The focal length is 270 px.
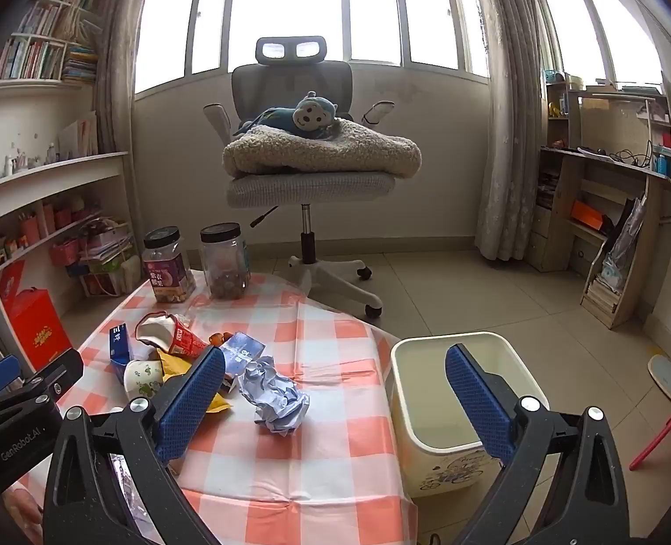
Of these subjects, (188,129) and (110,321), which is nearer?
(110,321)

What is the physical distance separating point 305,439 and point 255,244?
1.32 metres

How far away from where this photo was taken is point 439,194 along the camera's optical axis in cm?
143.1

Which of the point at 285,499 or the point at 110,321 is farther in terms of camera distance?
the point at 110,321

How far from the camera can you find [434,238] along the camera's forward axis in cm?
153.1

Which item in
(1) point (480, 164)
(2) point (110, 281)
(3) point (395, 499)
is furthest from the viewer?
(1) point (480, 164)

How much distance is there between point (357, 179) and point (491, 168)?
3.216 ft

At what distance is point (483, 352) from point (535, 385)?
0.14 m

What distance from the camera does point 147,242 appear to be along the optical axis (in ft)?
1.66

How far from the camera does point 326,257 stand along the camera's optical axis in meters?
1.53

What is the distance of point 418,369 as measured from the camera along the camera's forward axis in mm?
460

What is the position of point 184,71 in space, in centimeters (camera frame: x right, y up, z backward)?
(-85.6, 113.4, -103.2)

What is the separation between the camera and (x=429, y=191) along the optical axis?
1.43m

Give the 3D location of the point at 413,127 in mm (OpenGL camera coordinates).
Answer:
(422, 786, -1276)

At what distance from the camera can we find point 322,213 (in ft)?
4.75

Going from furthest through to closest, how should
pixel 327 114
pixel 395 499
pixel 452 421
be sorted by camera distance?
pixel 327 114, pixel 452 421, pixel 395 499

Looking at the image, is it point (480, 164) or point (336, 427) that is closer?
point (336, 427)

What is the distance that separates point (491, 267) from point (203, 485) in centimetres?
153.8

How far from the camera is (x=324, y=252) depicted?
152.8 centimetres

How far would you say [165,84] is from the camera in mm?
1027

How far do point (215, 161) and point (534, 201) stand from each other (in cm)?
178.1

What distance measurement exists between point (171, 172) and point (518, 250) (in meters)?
2.01

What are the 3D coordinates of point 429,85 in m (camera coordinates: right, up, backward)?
(0.519, 1.035, -1.175)
